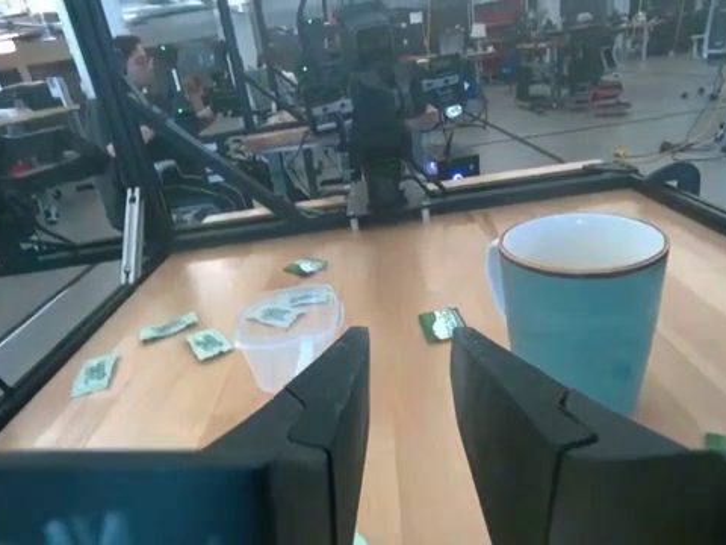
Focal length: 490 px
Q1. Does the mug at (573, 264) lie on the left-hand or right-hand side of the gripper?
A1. right

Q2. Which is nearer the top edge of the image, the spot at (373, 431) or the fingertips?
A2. the fingertips

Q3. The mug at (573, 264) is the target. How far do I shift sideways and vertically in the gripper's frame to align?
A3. right by 9.9 centimeters; down by 3.2 centimeters

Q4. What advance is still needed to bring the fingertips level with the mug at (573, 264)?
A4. 15.2 centimeters

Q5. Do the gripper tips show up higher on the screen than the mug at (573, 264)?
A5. no

